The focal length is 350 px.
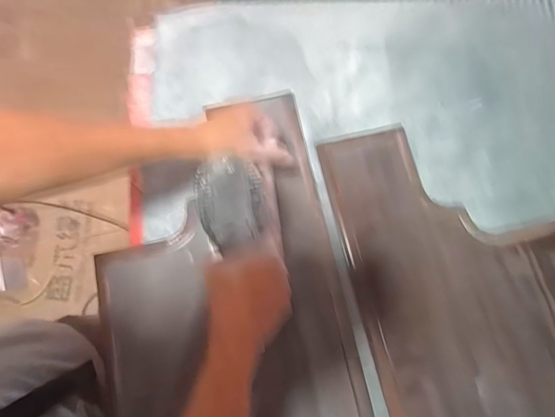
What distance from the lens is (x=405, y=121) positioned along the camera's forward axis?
63.0 cm

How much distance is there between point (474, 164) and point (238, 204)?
45.9 cm

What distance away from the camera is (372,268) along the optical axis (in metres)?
0.604

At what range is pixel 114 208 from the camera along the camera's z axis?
4.677ft

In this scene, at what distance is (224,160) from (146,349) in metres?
0.352

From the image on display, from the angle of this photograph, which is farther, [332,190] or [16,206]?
[16,206]

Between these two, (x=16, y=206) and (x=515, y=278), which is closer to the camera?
(x=515, y=278)

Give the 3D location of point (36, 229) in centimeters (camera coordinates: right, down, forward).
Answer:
(-91.9, 8.0, 133.4)

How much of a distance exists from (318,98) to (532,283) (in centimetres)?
46.7

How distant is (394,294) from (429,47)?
473 millimetres

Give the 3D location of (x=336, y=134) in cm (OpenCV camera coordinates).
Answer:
(10.5, -13.1, 61.7)

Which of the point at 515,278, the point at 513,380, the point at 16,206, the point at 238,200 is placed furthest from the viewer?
the point at 16,206

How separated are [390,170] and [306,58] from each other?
0.260 metres

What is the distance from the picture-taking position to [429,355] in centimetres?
54.7

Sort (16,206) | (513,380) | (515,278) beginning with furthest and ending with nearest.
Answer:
(16,206)
(515,278)
(513,380)

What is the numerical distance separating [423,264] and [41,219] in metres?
1.375

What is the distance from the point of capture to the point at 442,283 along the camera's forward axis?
0.582 metres

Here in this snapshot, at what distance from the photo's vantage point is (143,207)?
596mm

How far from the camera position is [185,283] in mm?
573

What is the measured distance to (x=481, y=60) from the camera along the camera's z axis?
0.663 m

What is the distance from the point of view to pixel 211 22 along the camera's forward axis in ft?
2.182

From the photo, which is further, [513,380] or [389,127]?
[389,127]

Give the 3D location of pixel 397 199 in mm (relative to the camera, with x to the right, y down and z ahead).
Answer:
(209, -16, 608)
